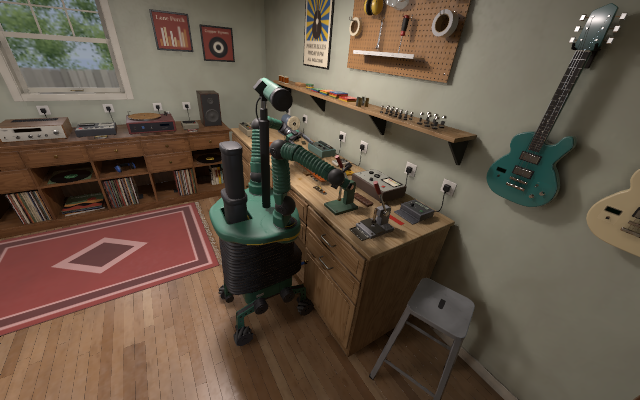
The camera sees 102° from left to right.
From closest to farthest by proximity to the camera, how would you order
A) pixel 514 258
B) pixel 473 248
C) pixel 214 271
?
pixel 514 258 → pixel 473 248 → pixel 214 271

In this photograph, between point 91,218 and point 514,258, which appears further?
point 91,218

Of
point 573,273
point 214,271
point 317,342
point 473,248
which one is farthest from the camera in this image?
point 214,271

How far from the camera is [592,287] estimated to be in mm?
1099

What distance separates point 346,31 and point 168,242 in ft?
7.965

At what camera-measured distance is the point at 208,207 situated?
3.074 metres

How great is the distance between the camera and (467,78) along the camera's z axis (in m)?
1.342

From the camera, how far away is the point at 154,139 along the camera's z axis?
104.19 inches

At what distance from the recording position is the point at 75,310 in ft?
5.970

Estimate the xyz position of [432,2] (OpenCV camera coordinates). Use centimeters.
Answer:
(60.1, -105.5, 138.9)

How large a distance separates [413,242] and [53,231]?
128.58 inches

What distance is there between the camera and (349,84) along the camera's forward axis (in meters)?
2.109

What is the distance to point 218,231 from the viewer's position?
52.93 inches

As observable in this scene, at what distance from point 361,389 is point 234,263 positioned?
3.443 ft

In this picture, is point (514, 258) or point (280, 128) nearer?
point (514, 258)

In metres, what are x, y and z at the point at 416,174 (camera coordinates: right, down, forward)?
(0.645, -0.170, 1.739)

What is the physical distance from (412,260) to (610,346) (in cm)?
84.4

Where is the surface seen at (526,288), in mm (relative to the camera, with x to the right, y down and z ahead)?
(1045, 448, 1316)

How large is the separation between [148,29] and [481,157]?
3.247 meters

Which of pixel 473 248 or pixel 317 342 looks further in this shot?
pixel 317 342

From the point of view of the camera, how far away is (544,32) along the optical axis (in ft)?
3.469

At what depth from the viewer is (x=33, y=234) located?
245.1cm

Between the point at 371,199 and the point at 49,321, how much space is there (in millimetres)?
2303
